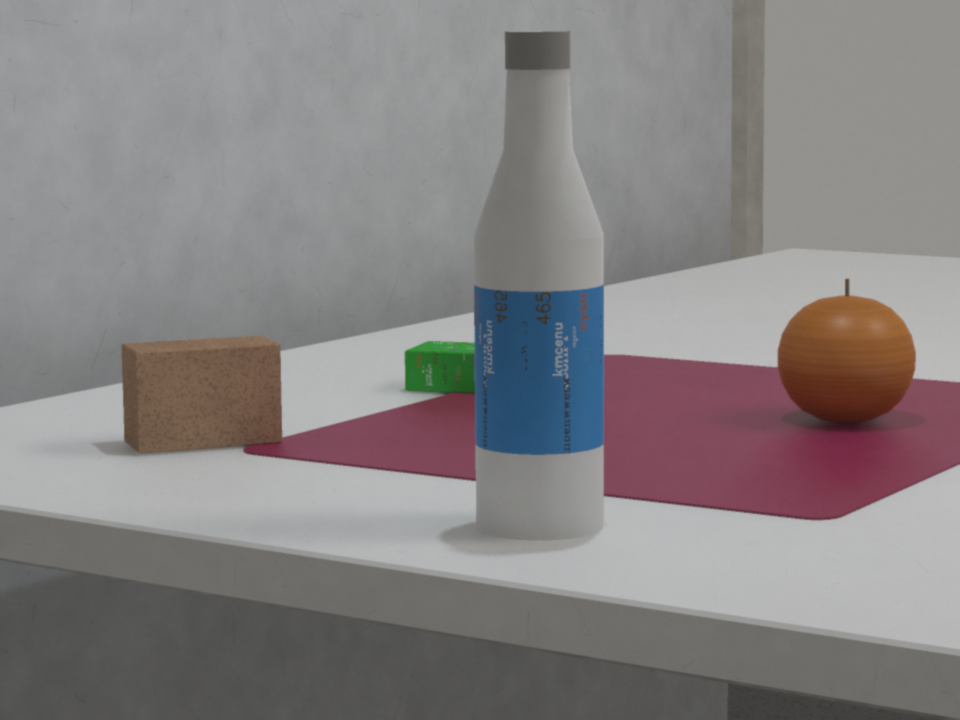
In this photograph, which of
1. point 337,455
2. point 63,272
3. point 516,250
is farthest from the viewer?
point 63,272

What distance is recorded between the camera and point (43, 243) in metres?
1.62

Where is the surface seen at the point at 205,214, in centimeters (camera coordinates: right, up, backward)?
(-19.7, 10.4, -175.7)

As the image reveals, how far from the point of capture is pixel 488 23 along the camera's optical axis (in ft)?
6.69

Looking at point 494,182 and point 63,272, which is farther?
point 63,272

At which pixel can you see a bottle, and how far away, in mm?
(539,315), 1108 mm

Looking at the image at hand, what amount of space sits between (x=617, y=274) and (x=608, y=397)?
29.39 inches

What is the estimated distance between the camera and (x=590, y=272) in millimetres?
1116

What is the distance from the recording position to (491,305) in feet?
3.67

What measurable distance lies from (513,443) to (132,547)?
0.632ft

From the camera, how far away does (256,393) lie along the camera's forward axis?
53.33 inches

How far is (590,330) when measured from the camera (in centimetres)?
112.0

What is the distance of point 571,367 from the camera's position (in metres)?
1.11

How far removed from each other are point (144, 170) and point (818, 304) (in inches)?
20.88

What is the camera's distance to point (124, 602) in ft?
5.63

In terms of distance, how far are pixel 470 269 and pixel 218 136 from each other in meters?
0.34

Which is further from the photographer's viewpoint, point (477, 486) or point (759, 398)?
point (759, 398)

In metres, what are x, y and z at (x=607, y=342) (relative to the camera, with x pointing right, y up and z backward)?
(0.091, 0.013, -1.752)
